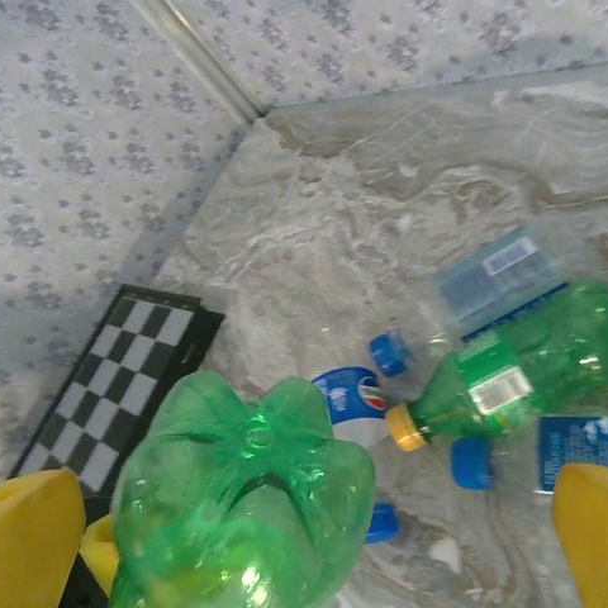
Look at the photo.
A puck slides from the orange cap at pixel (405,428) horizontally toward the right border of the image. Will it go over the image's central vertical line?
no

Nudging the orange cap at pixel (405,428) so it sits nearer the image's vertical centre line means moving it which way, left or right?
left

Turning the camera which way, left or right, would succeed in moving the pale blue label at pixel (502,271) toward the centre of the frame?
right

Which word, right or left, makes 'the pale blue label at pixel (502,271) is not to the ___ of the gripper' true from the camera's view?
left

